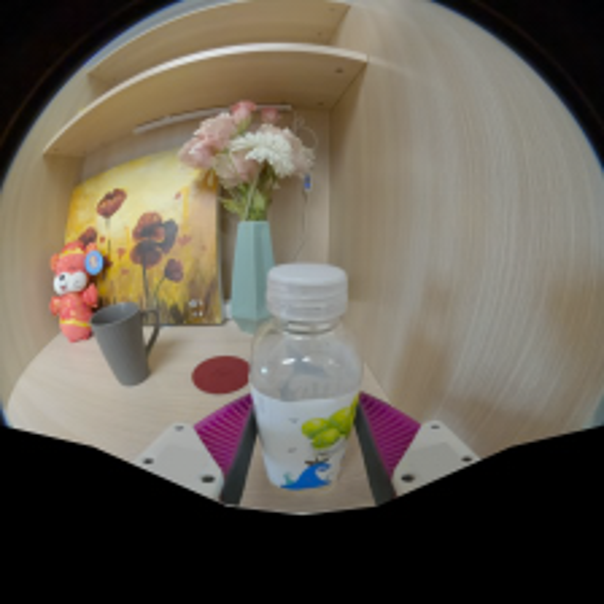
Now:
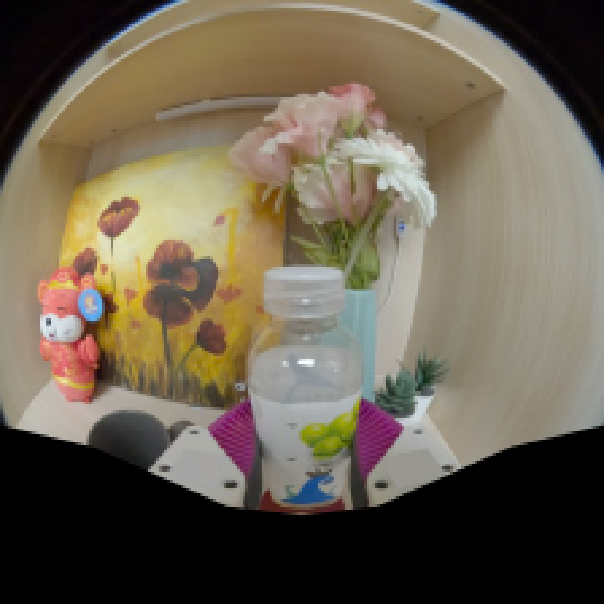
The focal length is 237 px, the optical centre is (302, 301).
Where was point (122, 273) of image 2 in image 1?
[116, 239]
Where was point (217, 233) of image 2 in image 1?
[176, 203]
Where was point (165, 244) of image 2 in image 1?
[144, 215]
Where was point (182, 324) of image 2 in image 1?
[155, 265]
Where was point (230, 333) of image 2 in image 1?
[185, 265]
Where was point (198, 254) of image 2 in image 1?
[165, 218]
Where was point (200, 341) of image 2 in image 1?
[167, 274]
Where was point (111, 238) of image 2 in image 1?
[107, 218]
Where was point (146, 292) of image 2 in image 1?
[132, 248]
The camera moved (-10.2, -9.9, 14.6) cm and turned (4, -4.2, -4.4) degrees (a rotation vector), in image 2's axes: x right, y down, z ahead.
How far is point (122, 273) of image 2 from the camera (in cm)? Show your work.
Match in image 1: (116, 239)
Lens distortion: too large to triangulate
Depth ≈ 28.8 cm
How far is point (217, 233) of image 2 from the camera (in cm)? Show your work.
Match in image 1: (176, 203)
Lens distortion: too large to triangulate
Depth ≈ 29.5 cm
